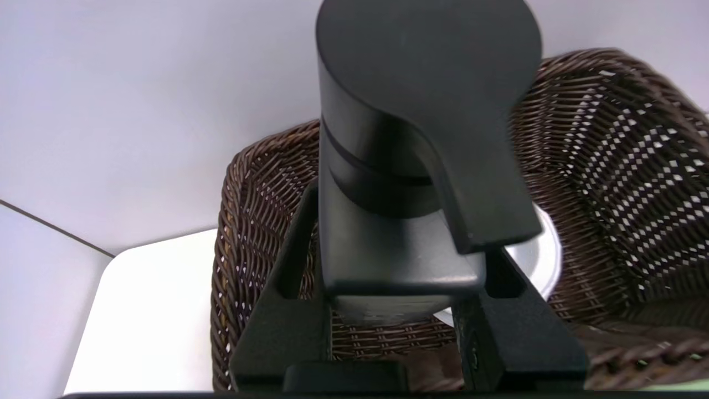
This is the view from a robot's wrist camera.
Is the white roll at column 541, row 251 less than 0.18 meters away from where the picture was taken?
no
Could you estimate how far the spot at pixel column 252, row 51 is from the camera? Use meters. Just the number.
0.23
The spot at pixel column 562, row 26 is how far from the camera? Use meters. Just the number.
0.24
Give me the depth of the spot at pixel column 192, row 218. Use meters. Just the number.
0.38
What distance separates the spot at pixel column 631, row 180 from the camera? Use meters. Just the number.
0.23
